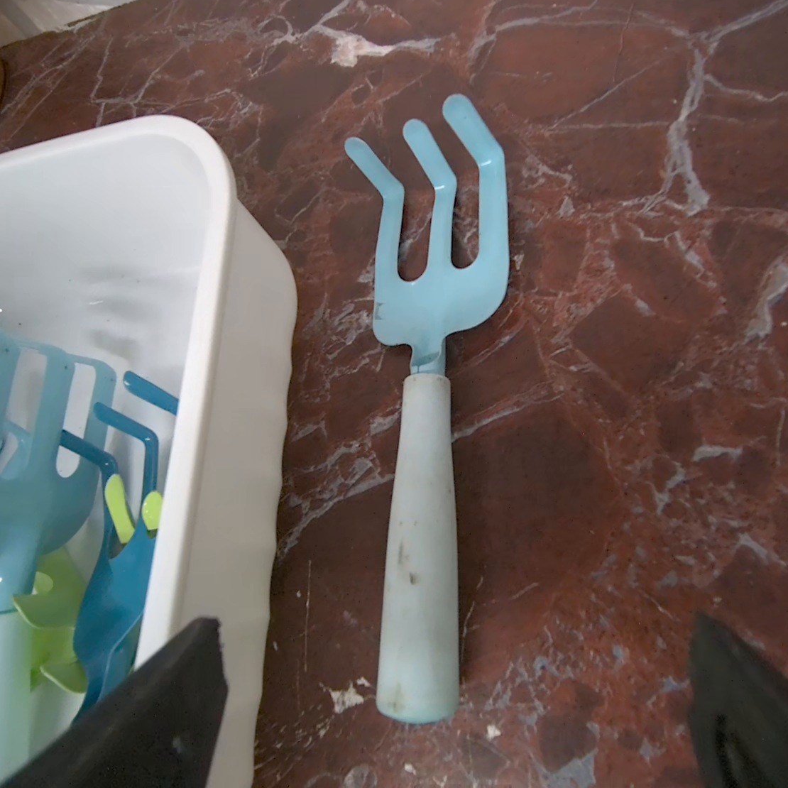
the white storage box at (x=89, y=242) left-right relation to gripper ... left
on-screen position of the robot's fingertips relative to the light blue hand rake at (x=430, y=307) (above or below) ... below
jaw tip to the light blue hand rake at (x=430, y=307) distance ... 12.5 cm
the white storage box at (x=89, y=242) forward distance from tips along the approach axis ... 16.4 cm
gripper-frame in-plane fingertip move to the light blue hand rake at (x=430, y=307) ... left 1.0 cm, up 2.0 cm
